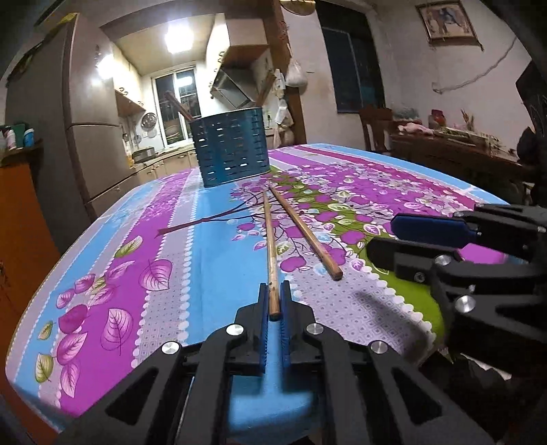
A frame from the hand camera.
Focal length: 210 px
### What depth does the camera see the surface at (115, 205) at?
486 millimetres

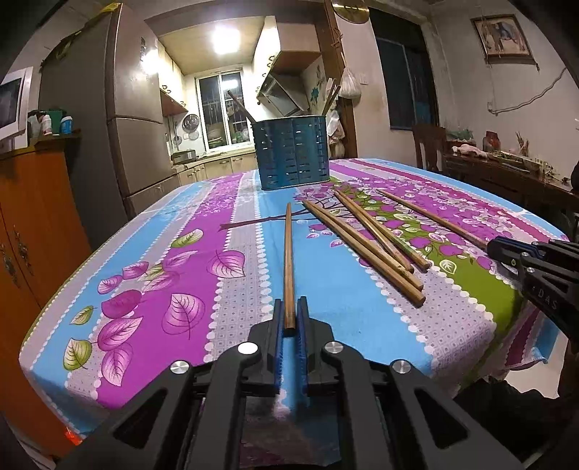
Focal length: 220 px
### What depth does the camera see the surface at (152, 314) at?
143 millimetres

